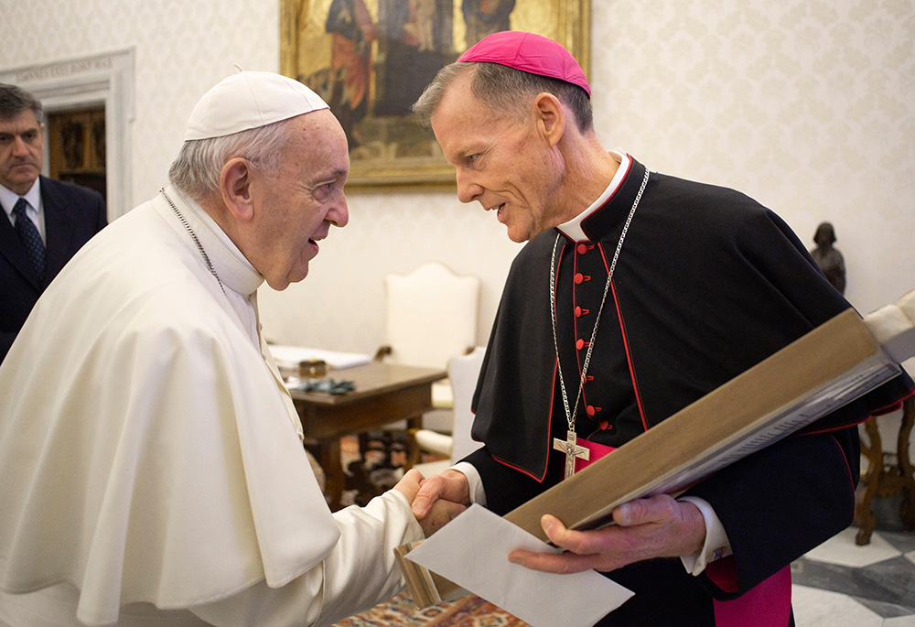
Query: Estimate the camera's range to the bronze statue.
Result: Depth: 371cm.
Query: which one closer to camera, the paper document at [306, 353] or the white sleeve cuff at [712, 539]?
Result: The white sleeve cuff is in front.
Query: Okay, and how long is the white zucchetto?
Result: I'd guess 19cm.
